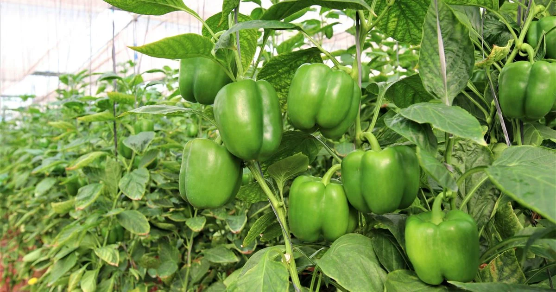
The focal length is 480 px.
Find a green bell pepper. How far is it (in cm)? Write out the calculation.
Location: (442, 244)
Opposite edges: (423, 212), (464, 281)
Apparent size = sqrt((464 - 423)**2 + (281 - 212)**2) = 80 px
Real size ~ 9.3 cm
Depth = focal length * real size / apparent size = 480 * 9.3 / 80 = 55.8 cm
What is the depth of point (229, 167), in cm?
64.8
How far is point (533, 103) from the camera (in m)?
0.648
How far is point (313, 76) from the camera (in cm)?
60.7
